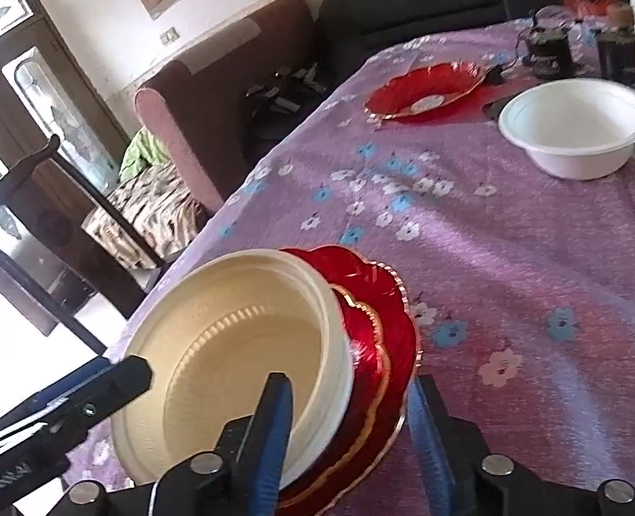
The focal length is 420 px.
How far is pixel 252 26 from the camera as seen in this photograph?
155.2 centimetres

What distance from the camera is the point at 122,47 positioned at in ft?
8.38

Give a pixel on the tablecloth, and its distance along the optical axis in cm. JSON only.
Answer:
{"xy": [623, 283], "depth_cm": 20.3}

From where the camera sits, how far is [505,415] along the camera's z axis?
185 mm

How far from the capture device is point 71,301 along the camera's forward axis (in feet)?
8.56

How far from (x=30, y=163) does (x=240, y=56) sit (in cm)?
93.8

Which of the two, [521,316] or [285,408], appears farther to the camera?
[521,316]

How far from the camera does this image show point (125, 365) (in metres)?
0.17

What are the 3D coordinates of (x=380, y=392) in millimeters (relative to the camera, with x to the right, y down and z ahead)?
(30, 66, 193)

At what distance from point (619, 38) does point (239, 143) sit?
4.544 ft

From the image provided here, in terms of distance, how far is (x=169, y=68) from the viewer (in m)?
1.31

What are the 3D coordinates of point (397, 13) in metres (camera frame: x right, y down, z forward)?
(0.307, -0.998, 1.449)

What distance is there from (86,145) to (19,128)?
0.63 meters

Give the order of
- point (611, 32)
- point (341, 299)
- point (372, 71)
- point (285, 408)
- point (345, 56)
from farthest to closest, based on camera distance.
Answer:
1. point (345, 56)
2. point (372, 71)
3. point (611, 32)
4. point (341, 299)
5. point (285, 408)

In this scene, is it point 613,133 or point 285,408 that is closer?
point 285,408

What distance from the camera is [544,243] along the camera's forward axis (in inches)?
10.13

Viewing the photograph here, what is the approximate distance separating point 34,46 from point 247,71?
95.30 inches

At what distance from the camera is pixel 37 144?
2.54m
